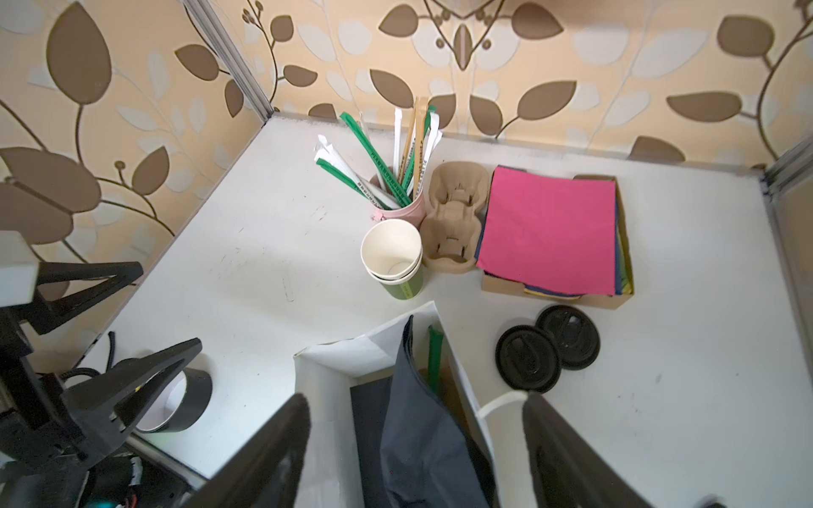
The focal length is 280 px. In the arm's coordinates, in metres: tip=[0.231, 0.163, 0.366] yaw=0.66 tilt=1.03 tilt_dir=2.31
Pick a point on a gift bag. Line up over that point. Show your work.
Gift bag: at (335, 356)
Going straight down, the gripper lands at: (449, 429)
Gap right in the image ≈ -0.081 m
Gap up in the image ≈ 0.045 m
Image right, in the arm's axes = (cos(yaw), sin(yaw)) = (cos(0.66), sin(0.66)) = (0.790, 0.613)
Image up, in the arm's axes = (-sin(yaw), cos(yaw)) = (-0.613, 0.790)
Move = gap right × image right + gap up × image up = -0.081 × (0.790, 0.613) + 0.045 × (-0.613, 0.790) = (-0.092, -0.014) m
New position = tip + move = (0.231, 0.163) + (-0.092, -0.014) = (0.139, 0.149) m
Length of the move = √((-0.092)² + (-0.014)²) = 0.093 m
Lined up already (within 0.02 m)? 0.093 ≥ 0.02, so no
